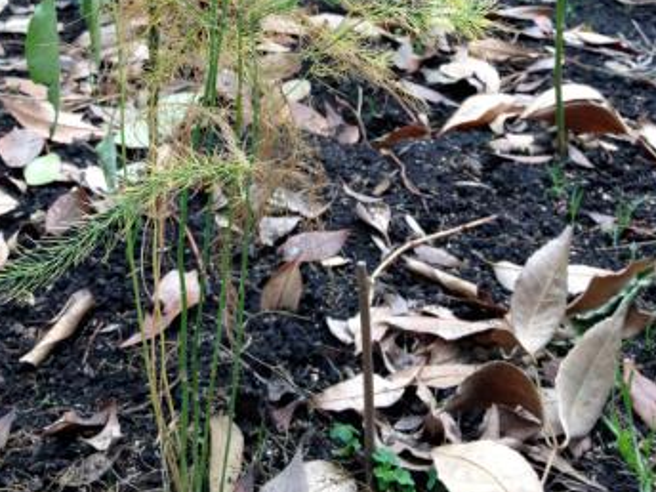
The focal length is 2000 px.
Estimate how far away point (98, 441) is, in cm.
155.8
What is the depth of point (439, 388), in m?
1.620
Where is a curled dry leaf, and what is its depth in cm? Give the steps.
Pixel: (590, 376)
Opposite edges: (567, 439), (622, 306)
Size in pixels = sqrt((622 - 567)**2 + (439 - 306)**2) = 144 px
Actual size ~ 11.4 cm
Depth = focal length * actual size / size in pixels = 2000 * 11.4 / 144 = 158.3 cm
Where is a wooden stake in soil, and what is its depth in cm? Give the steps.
Pixel: (367, 370)
Opposite edges: (363, 262), (370, 487)
Size in pixels = sqrt((370 - 363)**2 + (487 - 262)**2) = 225 px
Actual size ~ 16.5 cm
Depth = focal length * actual size / size in pixels = 2000 * 16.5 / 225 = 146.7 cm
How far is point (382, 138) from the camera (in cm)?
205.1
